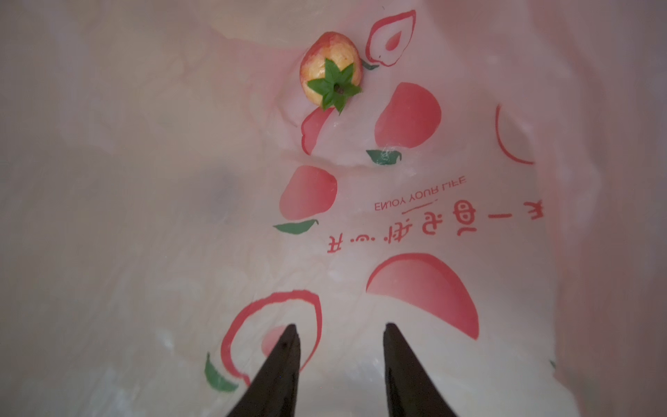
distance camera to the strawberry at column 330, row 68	19.8 cm
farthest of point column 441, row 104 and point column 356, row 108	point column 356, row 108
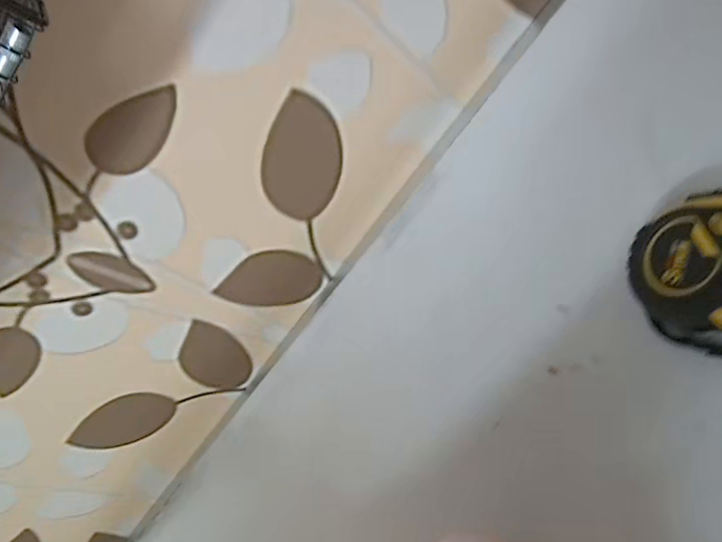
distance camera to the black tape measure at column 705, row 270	32.6 cm
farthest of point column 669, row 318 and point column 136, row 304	point column 136, row 304
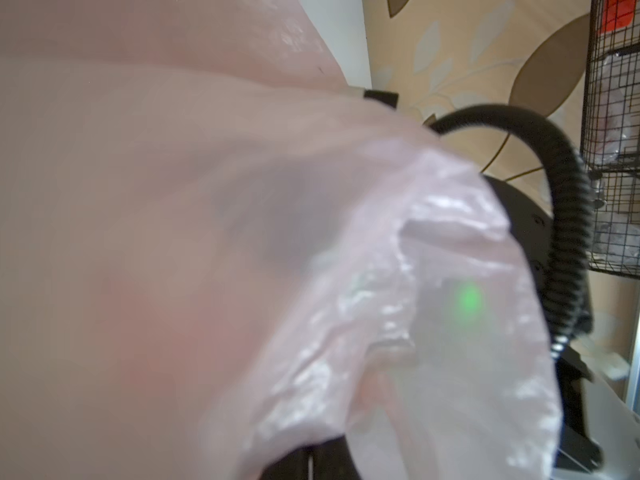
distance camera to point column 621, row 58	31.1 cm
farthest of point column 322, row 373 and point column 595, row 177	point column 595, row 177
